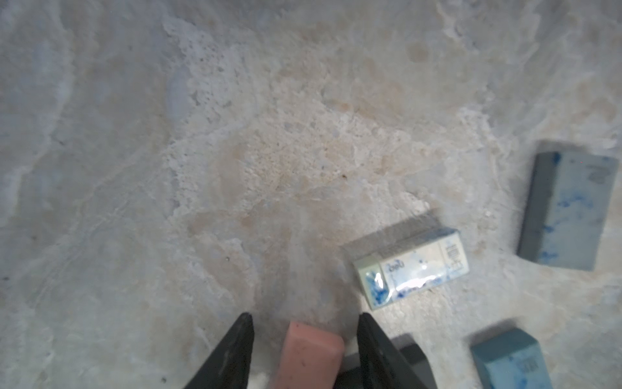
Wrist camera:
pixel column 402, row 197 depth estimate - 9.5 cm.
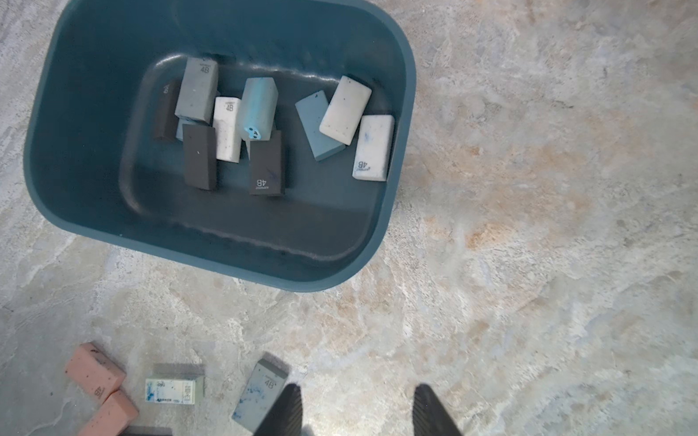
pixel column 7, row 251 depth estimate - 27.9 cm.
